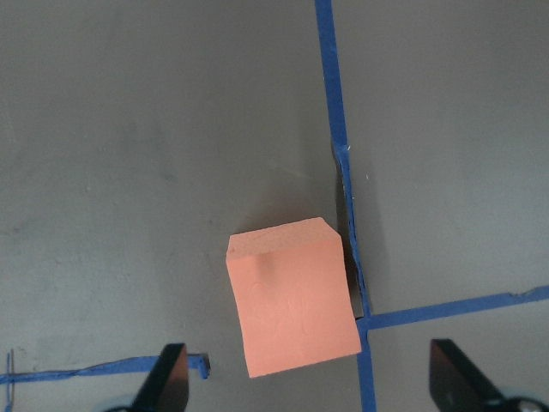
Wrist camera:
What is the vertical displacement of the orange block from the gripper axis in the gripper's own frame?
Should be 0.024 m up.
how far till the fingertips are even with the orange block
Approximately 0.036 m.
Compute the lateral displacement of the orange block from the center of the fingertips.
It comes to 0.007 m left.
